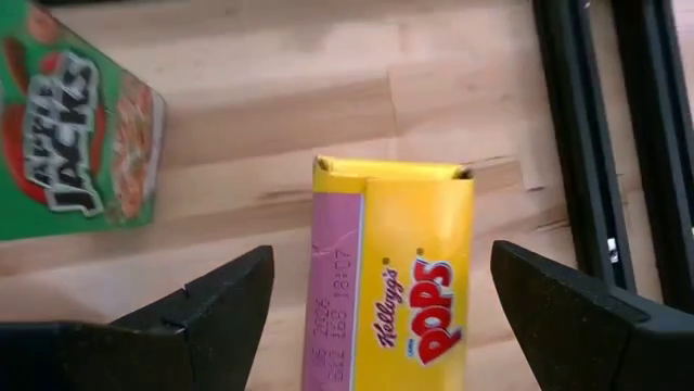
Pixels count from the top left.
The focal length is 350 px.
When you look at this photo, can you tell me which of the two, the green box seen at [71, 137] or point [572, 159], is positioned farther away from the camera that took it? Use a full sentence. Of the green box seen at [71, 137] and point [572, 159], the one sitting further away is point [572, 159].
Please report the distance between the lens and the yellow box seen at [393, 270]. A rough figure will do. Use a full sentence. The yellow box seen at [393, 270] sits 0.08 m from the camera.
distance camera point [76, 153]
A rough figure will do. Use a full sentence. The distance from the camera to point [76, 153] is 0.13 m.
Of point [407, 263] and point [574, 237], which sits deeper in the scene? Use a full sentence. Seen from the camera, of point [407, 263] and point [574, 237] the further one is point [574, 237].
